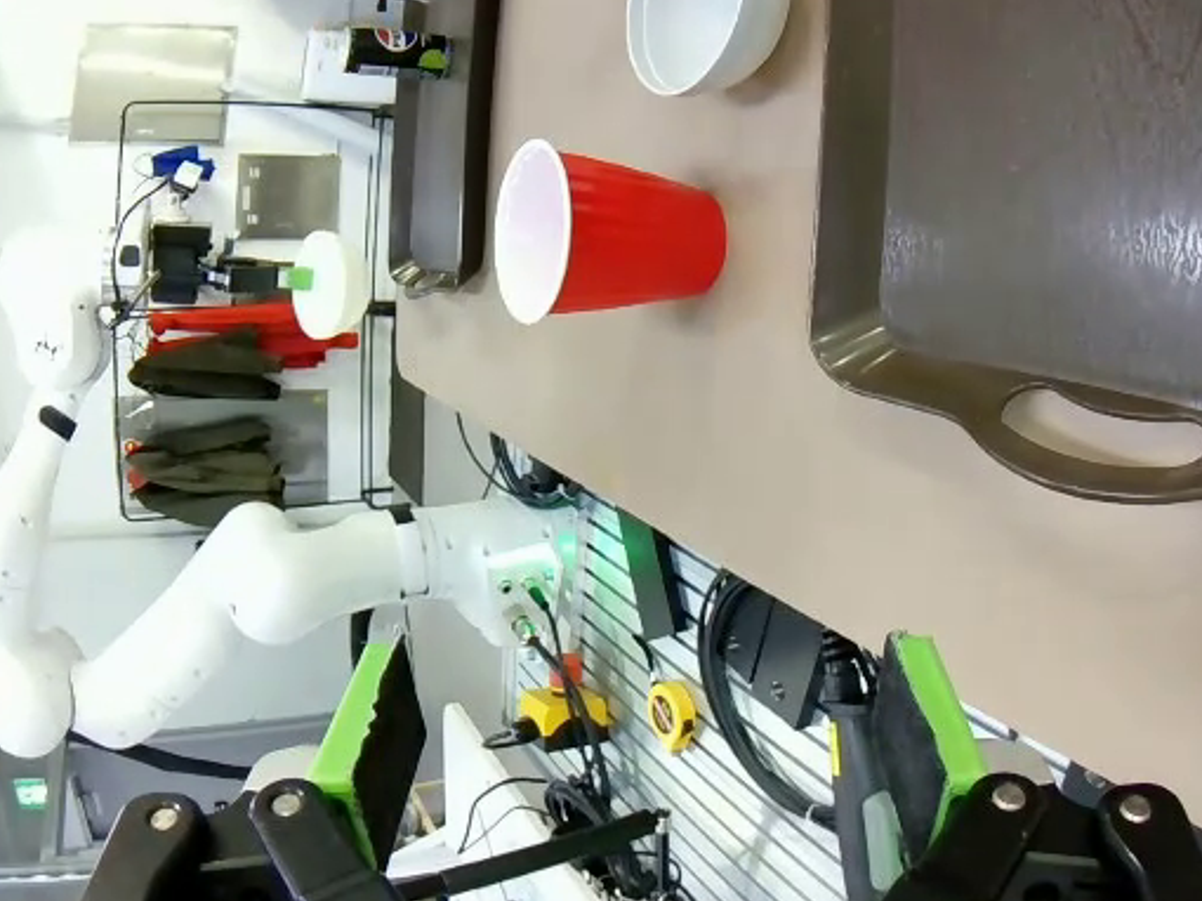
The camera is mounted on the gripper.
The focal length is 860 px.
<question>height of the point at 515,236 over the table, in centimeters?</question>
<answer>Measured up from the table, the point at 515,236 is at 10.4 centimetres.</answer>
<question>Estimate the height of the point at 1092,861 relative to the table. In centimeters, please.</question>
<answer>Measured up from the table, the point at 1092,861 is at 19.4 centimetres.</answer>
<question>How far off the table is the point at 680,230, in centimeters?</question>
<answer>Relative to the table, the height of the point at 680,230 is 3.3 centimetres.</answer>
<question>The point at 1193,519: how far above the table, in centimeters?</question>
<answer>Measured up from the table, the point at 1193,519 is at 0.0 centimetres.</answer>
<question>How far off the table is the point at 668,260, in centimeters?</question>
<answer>The point at 668,260 is 3.9 centimetres above the table.</answer>
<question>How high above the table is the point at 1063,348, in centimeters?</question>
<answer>Measured up from the table, the point at 1063,348 is at 0.0 centimetres.</answer>
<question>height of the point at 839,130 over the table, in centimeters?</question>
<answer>Measured up from the table, the point at 839,130 is at 2.0 centimetres.</answer>
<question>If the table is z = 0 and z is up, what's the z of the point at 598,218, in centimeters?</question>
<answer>Relative to the table, the height of the point at 598,218 is 8.9 centimetres.</answer>
